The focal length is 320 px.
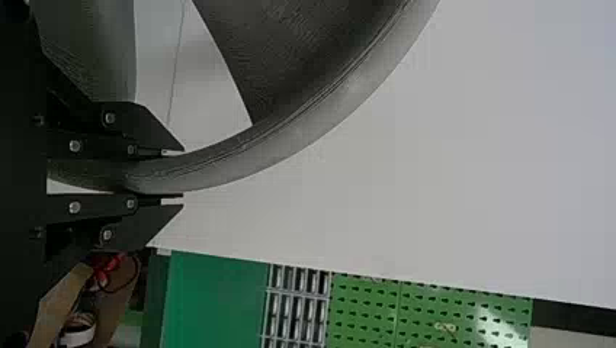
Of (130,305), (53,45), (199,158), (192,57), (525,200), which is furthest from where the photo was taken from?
(130,305)

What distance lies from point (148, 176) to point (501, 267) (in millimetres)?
396

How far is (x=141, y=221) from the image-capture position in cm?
12.2

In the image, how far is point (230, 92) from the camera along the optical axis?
40.6 centimetres

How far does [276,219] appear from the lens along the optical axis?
393mm

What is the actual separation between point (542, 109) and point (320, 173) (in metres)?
0.279

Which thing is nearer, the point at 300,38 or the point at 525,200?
the point at 300,38

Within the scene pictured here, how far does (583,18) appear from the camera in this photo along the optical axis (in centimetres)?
37.9

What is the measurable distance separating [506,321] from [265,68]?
1.453m

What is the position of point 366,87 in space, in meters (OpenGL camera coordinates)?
(0.019, 0.030, -0.106)

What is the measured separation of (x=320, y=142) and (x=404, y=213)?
0.135 metres

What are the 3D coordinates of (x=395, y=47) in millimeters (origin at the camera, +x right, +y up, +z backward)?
(28, 42, -102)

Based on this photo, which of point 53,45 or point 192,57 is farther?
point 192,57

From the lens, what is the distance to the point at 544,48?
379 mm

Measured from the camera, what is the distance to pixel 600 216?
0.362 m

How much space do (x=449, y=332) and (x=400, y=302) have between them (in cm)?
21.9

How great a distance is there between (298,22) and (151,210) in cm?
9.6

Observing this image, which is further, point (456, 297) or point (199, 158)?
point (456, 297)

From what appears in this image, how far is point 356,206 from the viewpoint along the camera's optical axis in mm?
386

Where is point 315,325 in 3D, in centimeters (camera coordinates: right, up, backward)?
(2.2, -52.2, -109.4)

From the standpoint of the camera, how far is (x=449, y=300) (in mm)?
1221

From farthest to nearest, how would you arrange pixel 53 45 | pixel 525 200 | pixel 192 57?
pixel 192 57
pixel 525 200
pixel 53 45

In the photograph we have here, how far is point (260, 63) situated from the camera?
0.131 meters
